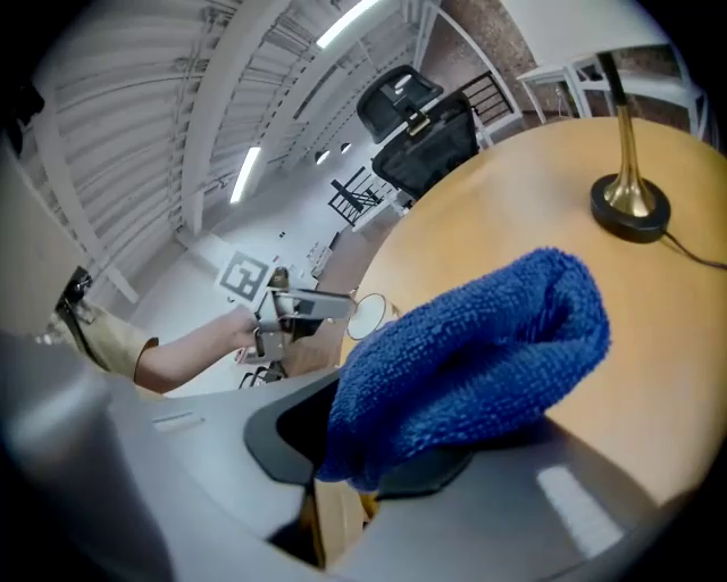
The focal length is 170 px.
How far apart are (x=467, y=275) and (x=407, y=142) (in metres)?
0.614

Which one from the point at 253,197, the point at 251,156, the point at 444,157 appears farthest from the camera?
the point at 253,197

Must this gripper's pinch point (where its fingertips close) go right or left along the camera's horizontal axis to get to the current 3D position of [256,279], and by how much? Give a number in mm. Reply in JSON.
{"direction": "left", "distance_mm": 119}

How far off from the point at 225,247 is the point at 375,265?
3.390 metres

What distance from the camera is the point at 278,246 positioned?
3.721 meters

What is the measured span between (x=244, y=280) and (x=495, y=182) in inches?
20.94

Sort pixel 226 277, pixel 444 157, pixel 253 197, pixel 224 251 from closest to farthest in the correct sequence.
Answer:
pixel 226 277
pixel 444 157
pixel 224 251
pixel 253 197

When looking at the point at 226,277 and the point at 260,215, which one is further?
the point at 260,215

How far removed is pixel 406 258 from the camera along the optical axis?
16.82 inches

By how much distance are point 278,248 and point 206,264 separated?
1.610 m

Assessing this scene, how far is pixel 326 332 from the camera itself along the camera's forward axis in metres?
2.173

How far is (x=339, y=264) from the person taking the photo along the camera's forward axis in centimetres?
352.3

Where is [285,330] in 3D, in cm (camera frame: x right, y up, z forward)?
(-11.4, -6.5, 22.9)

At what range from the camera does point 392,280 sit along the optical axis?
1.373 feet

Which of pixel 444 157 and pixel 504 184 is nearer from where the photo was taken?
pixel 504 184

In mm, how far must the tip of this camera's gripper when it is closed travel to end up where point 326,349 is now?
2020

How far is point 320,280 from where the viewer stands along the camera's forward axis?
376.5 cm

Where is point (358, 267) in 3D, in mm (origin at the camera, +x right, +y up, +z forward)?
(-106, 271, 2679)

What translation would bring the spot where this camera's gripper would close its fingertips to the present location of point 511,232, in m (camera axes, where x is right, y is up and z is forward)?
(0.251, 0.140, 0.122)

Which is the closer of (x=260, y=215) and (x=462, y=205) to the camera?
(x=462, y=205)

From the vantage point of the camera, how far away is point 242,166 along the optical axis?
1.875 metres

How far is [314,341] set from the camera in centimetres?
227.7

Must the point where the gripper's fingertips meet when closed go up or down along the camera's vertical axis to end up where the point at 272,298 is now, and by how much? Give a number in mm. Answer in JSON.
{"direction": "up", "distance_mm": 37}

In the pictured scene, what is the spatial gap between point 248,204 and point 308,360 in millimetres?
3787

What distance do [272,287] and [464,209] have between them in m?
0.426

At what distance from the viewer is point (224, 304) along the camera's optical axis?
2519 mm

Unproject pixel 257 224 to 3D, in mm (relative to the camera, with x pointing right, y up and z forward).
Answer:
(-2478, 1389, 3457)
